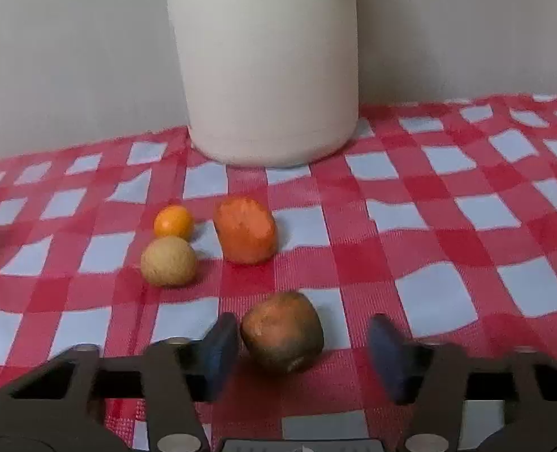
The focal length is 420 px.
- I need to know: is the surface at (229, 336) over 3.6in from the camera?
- yes
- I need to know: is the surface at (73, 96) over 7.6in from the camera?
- yes
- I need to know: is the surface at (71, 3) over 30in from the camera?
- no
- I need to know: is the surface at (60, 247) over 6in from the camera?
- yes
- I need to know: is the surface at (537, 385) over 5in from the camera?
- no
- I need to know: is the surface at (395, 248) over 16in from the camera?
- no
